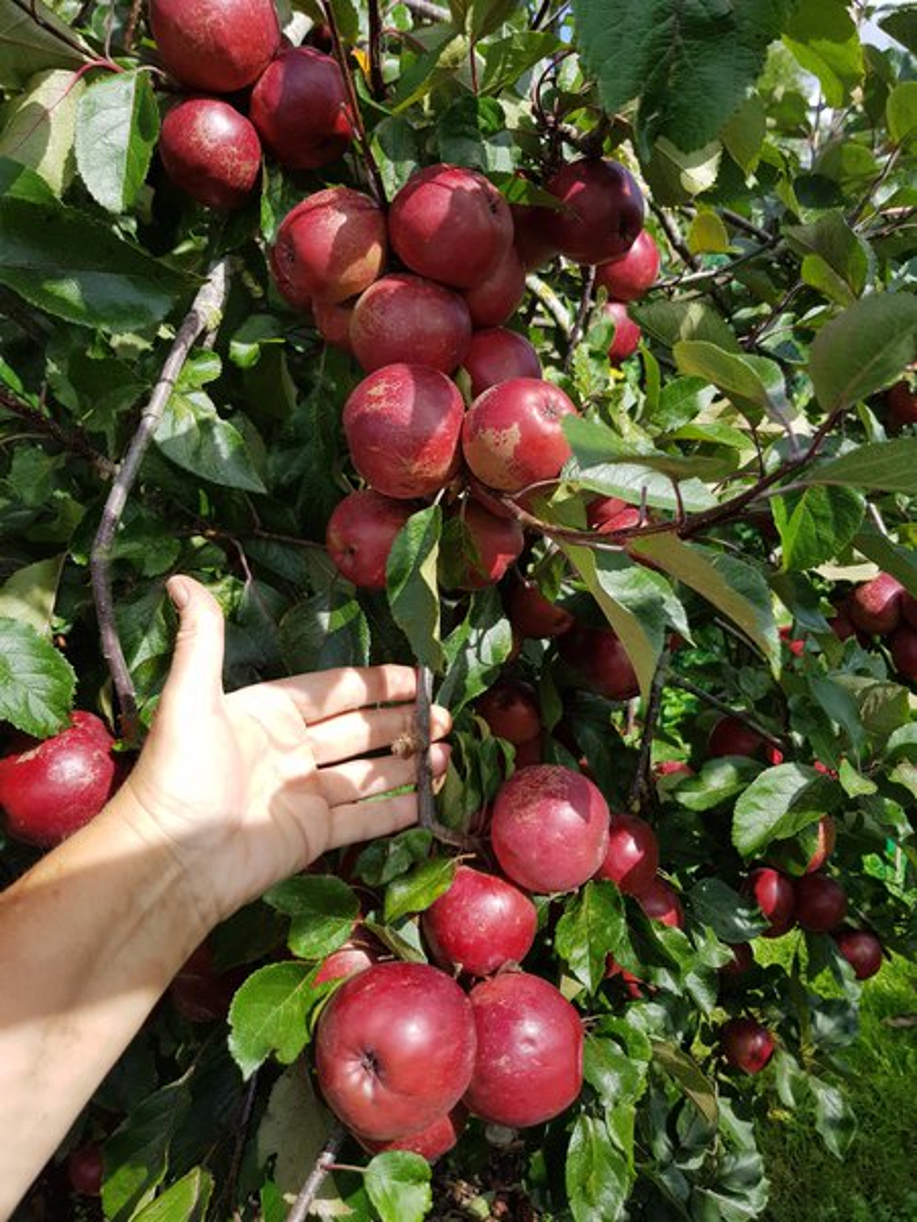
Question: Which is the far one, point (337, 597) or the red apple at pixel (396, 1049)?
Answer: Of the pair point (337, 597) and the red apple at pixel (396, 1049), the one farther out is point (337, 597).

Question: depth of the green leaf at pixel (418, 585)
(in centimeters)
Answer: The range from the camera to the green leaf at pixel (418, 585) is 64.6 cm.

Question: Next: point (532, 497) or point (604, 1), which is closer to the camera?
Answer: Comparing point (532, 497) and point (604, 1), the smaller distance from the camera belongs to point (604, 1).

